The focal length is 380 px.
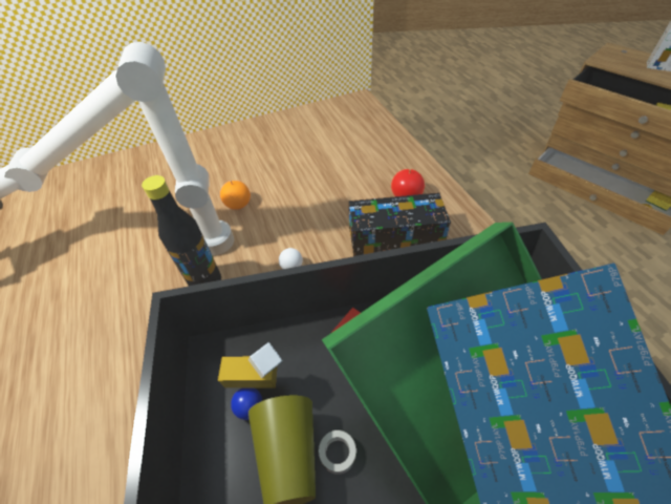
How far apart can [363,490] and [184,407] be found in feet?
0.897

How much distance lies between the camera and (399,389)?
16.85 inches

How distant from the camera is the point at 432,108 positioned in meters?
2.361

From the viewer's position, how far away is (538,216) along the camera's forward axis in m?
1.745

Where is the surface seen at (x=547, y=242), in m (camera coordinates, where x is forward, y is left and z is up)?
(0.576, -0.323, 0.015)

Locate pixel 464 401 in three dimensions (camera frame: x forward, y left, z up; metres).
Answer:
(0.358, -0.123, -0.141)

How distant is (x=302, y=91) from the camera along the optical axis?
3.420 ft

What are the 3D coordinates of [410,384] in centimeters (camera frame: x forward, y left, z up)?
(43.0, -8.5, -15.1)

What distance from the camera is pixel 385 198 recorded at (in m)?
0.708

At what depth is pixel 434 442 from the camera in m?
0.441

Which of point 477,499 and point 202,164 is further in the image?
point 202,164

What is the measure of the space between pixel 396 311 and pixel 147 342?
1.053 ft

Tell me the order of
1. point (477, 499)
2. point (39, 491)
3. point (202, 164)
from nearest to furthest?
1. point (477, 499)
2. point (39, 491)
3. point (202, 164)

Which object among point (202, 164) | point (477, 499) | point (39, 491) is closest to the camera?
point (477, 499)

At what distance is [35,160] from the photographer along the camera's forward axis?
2.003 feet

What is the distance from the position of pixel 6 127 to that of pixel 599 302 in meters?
1.122

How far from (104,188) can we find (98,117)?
0.400 meters

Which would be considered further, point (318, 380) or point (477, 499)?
point (318, 380)

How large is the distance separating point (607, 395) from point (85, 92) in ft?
3.468

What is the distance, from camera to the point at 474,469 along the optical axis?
13.78 inches

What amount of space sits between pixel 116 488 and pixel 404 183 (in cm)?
66.7

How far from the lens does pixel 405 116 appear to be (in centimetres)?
232.0
